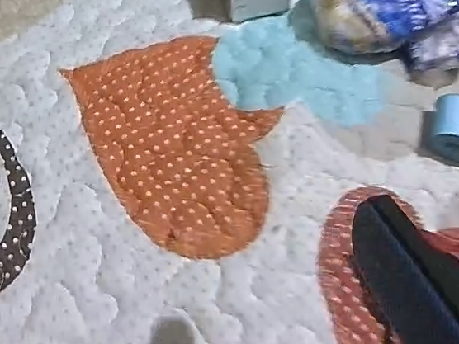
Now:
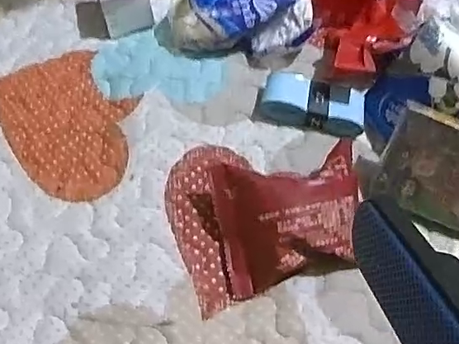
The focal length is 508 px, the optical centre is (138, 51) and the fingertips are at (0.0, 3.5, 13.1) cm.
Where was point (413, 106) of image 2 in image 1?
out of view
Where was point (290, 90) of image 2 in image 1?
out of view
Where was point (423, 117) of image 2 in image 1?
out of view
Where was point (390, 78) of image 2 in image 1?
out of view
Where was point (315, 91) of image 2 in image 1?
out of view
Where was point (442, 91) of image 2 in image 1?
out of view
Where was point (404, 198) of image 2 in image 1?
out of view
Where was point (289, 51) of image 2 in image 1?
[456, 66]
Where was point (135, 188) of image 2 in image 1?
[279, 245]
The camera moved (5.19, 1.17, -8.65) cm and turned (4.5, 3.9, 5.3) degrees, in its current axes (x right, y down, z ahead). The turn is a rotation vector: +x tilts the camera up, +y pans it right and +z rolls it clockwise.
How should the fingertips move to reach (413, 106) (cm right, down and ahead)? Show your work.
Match in image 1: out of view, so can't triangulate
Depth by eye ≈ 23.8 cm
Right of the camera ≈ 14.4 cm
Down from the camera ≈ 2.9 cm
Offset = (right, down, depth) - fingertips = (14.4, 2.9, 23.8) - (0.0, 3.5, 13.1) = (14.4, -0.6, 10.7) cm
Would closing now pinch that exact spot? no
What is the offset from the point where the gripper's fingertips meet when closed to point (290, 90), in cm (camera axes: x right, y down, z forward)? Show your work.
Match in image 1: out of view, so can't triangulate
Depth by eye ≈ 29.3 cm
Right of the camera ≈ 9.0 cm
Down from the camera ≈ 2.3 cm
Offset = (right, down, depth) - fingertips = (9.0, 2.3, 29.3) - (0.0, 3.5, 13.1) = (9.0, -1.2, 16.2) cm
Would closing now pinch that exact spot? no
